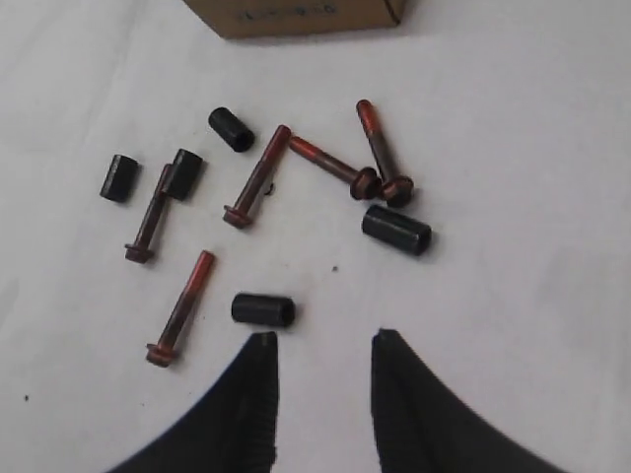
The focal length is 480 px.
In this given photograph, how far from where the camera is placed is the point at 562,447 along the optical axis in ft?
0.705

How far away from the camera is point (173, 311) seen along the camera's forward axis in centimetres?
32.3

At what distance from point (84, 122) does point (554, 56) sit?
391 millimetres

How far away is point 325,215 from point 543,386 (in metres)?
0.151

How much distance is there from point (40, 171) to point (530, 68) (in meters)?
0.422

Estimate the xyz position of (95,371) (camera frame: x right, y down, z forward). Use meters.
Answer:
(-0.160, 0.112, 0.348)

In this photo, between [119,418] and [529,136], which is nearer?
[529,136]

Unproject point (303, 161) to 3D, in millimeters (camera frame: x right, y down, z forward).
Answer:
(-11, -37, 328)

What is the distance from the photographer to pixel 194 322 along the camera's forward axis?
1.063 ft

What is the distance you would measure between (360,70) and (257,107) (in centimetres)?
8.2

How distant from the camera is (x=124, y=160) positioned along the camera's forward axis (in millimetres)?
386

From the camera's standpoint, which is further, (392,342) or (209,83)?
(209,83)

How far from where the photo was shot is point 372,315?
272 mm

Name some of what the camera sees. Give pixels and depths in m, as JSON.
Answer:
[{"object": "bolt", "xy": [179, 306], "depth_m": 0.322}, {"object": "sleeve", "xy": [263, 308], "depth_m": 0.287}]

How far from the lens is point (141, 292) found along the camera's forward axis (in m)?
0.354

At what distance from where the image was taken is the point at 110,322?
35.7cm

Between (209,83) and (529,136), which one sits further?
(209,83)

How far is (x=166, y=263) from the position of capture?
0.352 m
